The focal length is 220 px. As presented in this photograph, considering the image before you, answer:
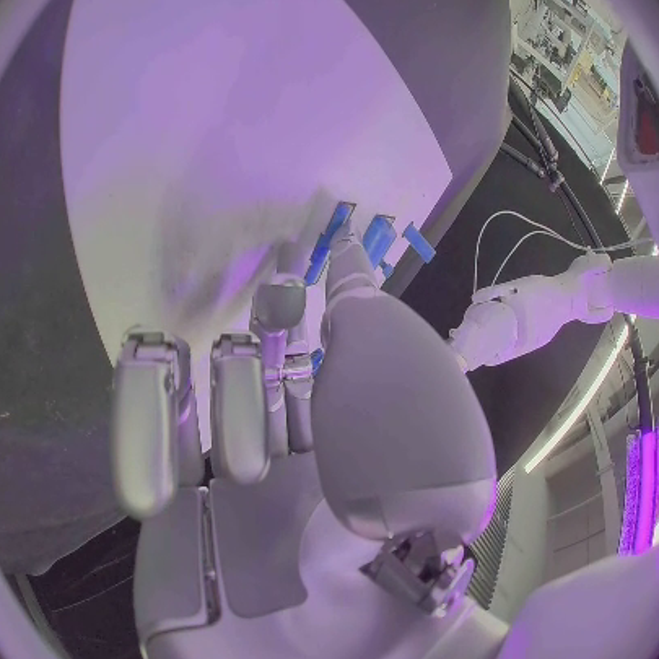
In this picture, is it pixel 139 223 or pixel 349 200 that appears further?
pixel 349 200

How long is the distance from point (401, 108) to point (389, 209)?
0.09m

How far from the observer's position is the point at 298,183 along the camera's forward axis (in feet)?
0.33

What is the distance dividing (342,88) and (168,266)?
0.328ft

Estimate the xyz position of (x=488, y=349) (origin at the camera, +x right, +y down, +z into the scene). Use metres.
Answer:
(0.274, 0.029, 0.322)

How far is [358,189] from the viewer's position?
14.0 cm

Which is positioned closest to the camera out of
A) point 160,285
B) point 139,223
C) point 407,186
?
point 139,223

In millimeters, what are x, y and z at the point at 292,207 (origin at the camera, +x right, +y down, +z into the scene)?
(-20, -52, 109)

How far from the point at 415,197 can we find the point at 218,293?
220mm

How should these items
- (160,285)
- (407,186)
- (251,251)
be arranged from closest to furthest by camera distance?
(160,285) < (251,251) < (407,186)

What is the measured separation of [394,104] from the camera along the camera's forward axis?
105 millimetres

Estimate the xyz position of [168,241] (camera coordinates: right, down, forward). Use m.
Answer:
(-0.063, -0.027, 0.070)

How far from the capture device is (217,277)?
0.10 m

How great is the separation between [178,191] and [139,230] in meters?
0.02

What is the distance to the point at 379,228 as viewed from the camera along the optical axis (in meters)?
0.15

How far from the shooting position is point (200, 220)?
7.6 cm

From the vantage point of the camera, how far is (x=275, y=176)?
0.09 m

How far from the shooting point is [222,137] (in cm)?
6.0

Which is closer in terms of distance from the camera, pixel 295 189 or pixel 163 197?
pixel 163 197

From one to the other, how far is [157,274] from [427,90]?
0.19 metres

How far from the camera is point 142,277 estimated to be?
0.07 m

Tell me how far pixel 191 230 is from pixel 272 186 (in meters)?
0.04
